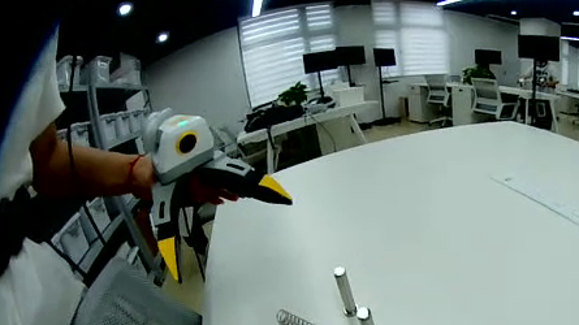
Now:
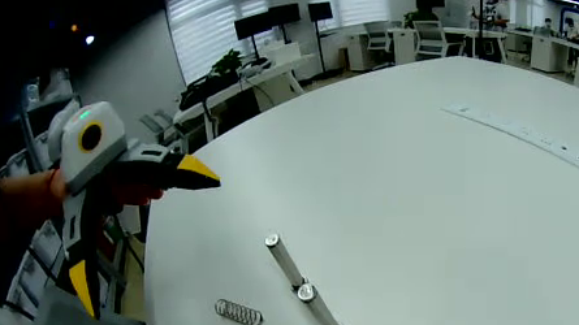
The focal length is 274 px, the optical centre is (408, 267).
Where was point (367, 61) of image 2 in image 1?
[426, 113]
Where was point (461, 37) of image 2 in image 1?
[515, 97]
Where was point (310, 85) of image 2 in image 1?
[370, 129]
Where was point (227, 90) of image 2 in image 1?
[291, 122]
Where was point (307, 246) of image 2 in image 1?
[362, 281]
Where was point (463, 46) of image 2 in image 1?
[517, 106]
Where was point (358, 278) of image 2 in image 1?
[401, 313]
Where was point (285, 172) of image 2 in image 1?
[348, 215]
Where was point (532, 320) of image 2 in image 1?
out of view
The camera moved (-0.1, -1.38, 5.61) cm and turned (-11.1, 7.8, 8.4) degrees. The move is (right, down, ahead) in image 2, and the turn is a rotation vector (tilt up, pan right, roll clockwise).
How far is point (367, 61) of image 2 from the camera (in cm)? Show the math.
In image 1: (426, 113)
Lens distortion: too large to triangulate
Depth ~ 349.6 cm
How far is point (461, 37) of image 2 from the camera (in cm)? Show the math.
In image 1: (515, 97)
Lens distortion: too large to triangulate
Depth ~ 256.9 cm
